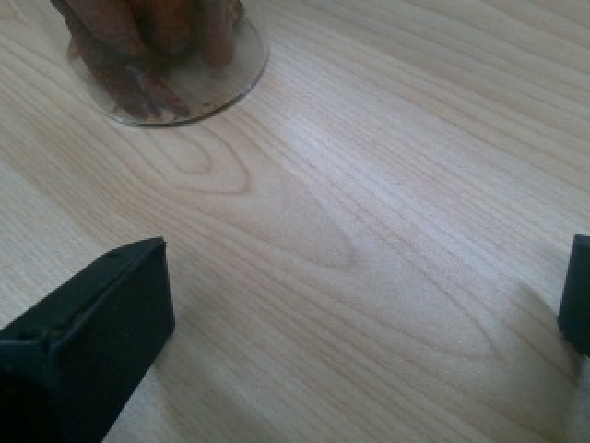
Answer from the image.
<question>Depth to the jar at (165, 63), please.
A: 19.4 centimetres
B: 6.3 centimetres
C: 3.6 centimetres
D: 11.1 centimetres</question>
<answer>D</answer>
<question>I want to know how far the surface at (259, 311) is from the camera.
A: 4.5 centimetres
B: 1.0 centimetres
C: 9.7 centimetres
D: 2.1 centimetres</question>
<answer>C</answer>
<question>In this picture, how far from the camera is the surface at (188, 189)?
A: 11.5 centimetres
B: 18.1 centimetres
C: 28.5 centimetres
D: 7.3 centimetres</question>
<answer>A</answer>
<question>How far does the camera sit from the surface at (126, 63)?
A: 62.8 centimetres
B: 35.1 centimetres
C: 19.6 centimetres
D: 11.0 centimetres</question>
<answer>D</answer>
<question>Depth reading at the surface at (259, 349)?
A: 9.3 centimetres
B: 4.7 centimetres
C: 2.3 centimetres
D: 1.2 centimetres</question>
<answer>A</answer>
